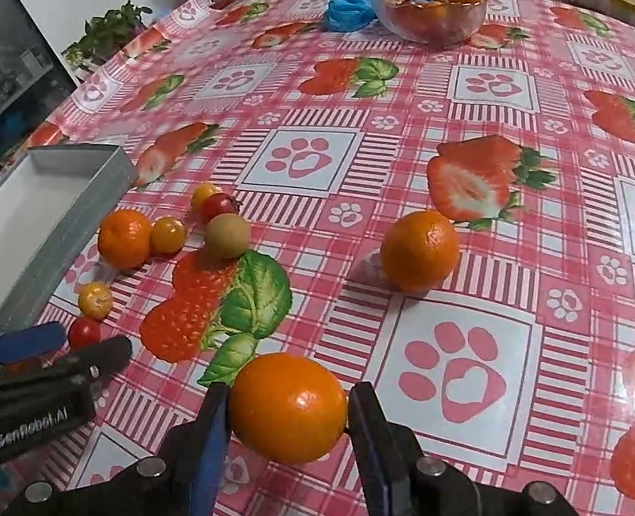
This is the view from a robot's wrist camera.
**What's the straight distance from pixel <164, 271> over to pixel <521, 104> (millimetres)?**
290 mm

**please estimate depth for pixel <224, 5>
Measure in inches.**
64.6 in

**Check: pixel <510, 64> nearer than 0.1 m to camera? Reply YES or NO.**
NO

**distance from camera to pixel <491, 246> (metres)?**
0.188 m

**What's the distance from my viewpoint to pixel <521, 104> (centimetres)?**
25.6 cm

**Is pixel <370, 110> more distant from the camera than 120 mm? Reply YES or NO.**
YES

